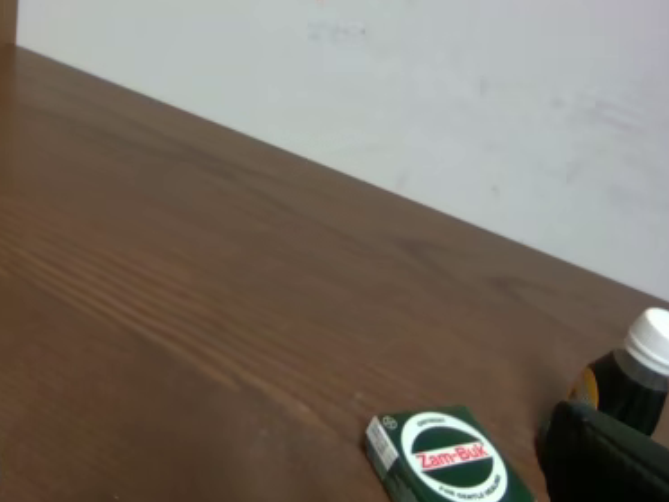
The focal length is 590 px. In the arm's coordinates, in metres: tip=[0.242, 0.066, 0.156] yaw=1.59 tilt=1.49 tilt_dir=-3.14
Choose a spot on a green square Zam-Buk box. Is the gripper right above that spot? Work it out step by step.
Green square Zam-Buk box: at (459, 495)
Where the gripper would land: below the image
Error right in the image: about 0.141 m
Error up in the image: about 0.110 m
Image right, in the arm's axes = (cos(yaw), sin(yaw)) = (cos(1.59), sin(1.59)) = (-0.019, 1.000)
Image up, in the arm's axes = (-sin(yaw), cos(yaw)) = (-1.000, -0.019)
Move = error right * image right + error up * image up = 0.141 * (-0.019, 1.000) + 0.110 * (-1.000, -0.019) = (-0.113, 0.139) m
Goal = tip + move = (0.242, 0.066) + (-0.113, 0.139) = (0.129, 0.205) m
Length of the move = sqrt((-0.113)^2 + 0.139^2) = 0.179 m
Lined up (within 0.02 m)? 0.179 >= 0.02, so no
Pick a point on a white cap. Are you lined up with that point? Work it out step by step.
White cap: at (664, 340)
Where the gripper would land: below the image
Error right in the image: about 0.222 m
Error up in the image: about 0.151 m
Image right, in the arm's axes = (cos(yaw), sin(yaw)) = (cos(1.59), sin(1.59)) = (-0.019, 1.000)
Image up, in the arm's axes = (-sin(yaw), cos(yaw)) = (-1.000, -0.019)
Move = error right * image right + error up * image up = 0.222 * (-0.019, 1.000) + 0.151 * (-1.000, -0.019) = (-0.155, 0.219) m
Goal = tip + move = (0.242, 0.066) + (-0.155, 0.219) = (0.087, 0.285) m
Length of the move = sqrt((-0.155)^2 + 0.219^2) = 0.268 m
Lined up (within 0.02 m)? 0.268 >= 0.02, so no
